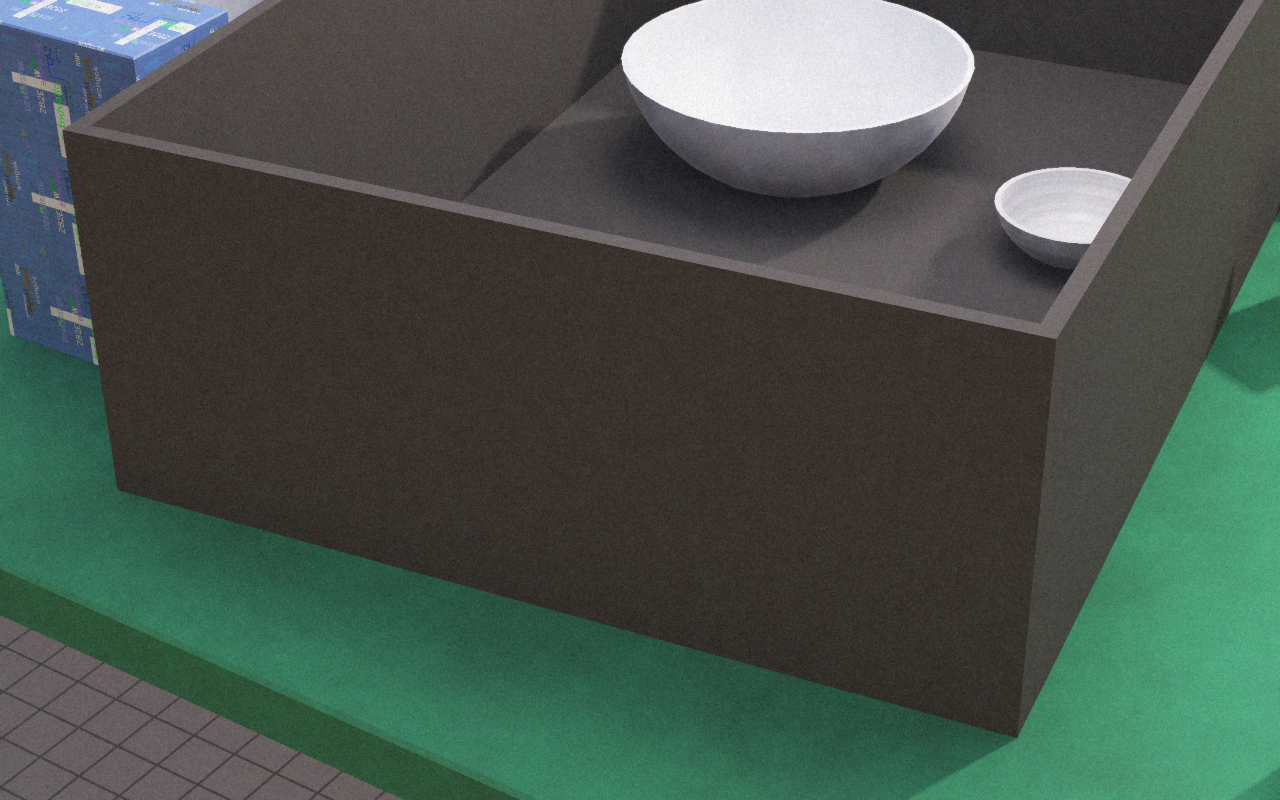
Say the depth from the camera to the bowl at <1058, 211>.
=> around 46.8 inches
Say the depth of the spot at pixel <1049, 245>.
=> around 44.4 inches
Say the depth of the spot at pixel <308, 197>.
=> around 34.4 inches
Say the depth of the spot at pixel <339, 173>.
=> around 43.3 inches
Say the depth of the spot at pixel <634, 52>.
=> around 49.0 inches
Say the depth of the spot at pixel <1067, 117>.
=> around 51.3 inches
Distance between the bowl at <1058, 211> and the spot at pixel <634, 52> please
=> around 9.5 inches
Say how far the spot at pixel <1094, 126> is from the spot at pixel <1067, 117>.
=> around 0.7 inches
